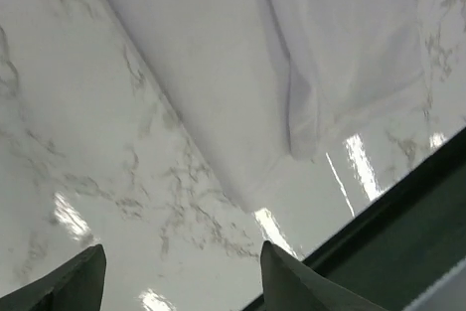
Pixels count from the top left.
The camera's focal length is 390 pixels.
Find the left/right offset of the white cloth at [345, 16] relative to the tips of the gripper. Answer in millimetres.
right by 107 mm
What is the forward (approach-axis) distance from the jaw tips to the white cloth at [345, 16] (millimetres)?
about 174 mm
